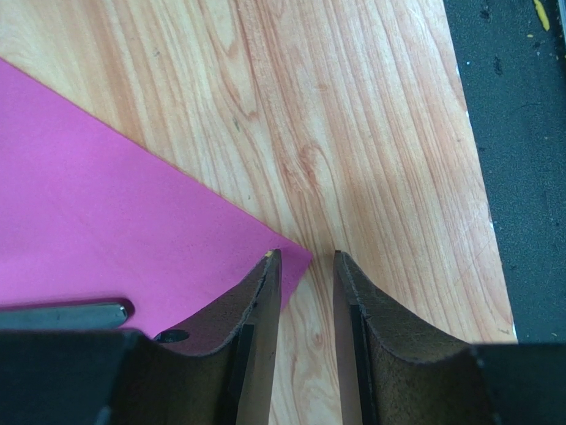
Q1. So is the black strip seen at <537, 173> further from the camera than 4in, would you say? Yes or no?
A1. Yes.

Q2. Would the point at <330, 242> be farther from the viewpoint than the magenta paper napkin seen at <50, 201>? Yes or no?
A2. No.

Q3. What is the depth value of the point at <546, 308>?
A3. I'd say 5.9in.

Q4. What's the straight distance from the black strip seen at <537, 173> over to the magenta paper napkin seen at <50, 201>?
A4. Looks like 8.0in.

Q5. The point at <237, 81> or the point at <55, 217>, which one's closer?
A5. It looks like the point at <237, 81> is nearer.

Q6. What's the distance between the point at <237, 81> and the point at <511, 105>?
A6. Estimated: 4.0in.

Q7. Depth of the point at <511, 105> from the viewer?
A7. 5.5in, roughly.

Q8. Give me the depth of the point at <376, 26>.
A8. Roughly 5.2in from the viewpoint.

